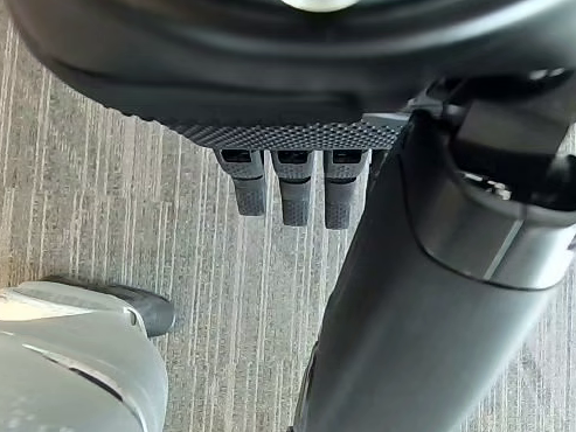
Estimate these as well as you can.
Tell me the distance between the camera and the spot at (248, 176). Measure in centimeters. Answer: 14.5
Which is the far one, the spot at (456, 422) or the spot at (168, 429)? Answer: spot at (168, 429)
Tell me: the spot at (490, 409) or the spot at (502, 363), which is nearer the camera? Answer: spot at (502, 363)
Judging from the image, how far is the spot at (248, 176) from the spot at (502, 363), in centimeters? Answer: 10.7
